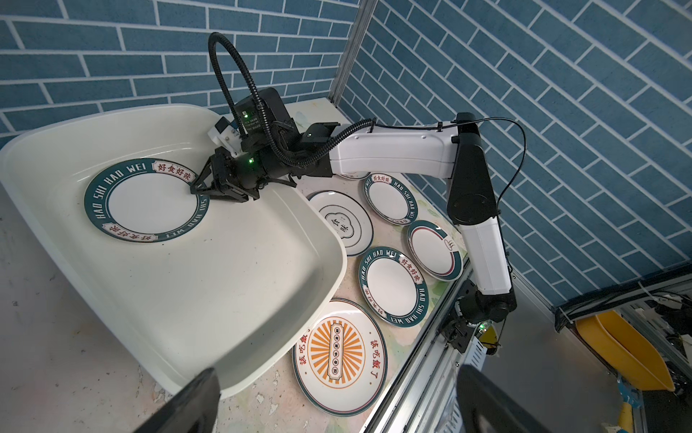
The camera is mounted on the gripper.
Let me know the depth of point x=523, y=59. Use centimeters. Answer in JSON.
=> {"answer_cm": 57.0}
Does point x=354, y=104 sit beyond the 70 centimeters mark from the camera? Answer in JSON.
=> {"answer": true}
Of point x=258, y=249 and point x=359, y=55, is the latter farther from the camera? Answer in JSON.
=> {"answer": true}
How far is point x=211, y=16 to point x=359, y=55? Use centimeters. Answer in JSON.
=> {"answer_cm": 47.2}
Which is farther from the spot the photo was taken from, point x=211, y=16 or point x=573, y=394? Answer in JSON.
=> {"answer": "point x=573, y=394"}
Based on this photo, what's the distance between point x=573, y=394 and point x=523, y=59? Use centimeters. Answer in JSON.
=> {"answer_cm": 78.6}
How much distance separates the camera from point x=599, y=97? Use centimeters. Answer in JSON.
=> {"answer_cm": 52.1}
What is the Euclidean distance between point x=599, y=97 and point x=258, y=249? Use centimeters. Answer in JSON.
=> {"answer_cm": 77.8}
